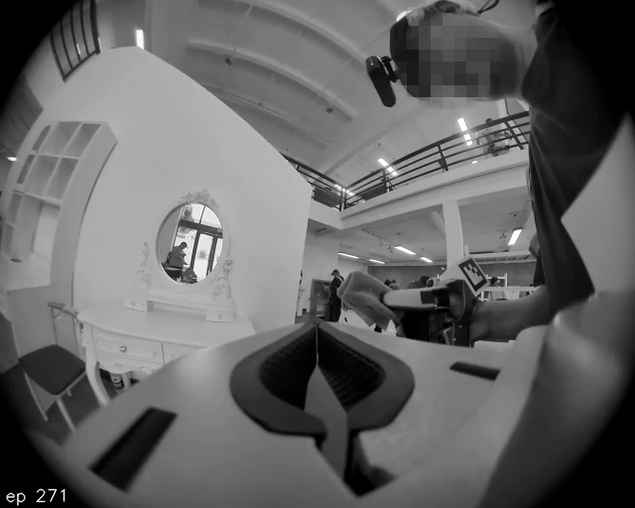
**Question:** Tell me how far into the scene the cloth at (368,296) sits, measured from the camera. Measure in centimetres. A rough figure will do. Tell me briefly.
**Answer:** The camera is 21 cm from the cloth at (368,296).

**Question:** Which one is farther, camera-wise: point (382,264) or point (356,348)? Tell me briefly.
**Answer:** I think point (382,264).

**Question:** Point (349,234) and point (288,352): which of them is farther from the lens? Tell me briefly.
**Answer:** That's point (349,234).

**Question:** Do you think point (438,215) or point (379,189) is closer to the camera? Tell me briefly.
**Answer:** I'd say point (438,215).

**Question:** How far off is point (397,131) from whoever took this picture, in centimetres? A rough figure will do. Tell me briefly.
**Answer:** It's 320 cm away.

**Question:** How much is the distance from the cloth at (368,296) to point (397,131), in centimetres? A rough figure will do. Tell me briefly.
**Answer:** 495 cm

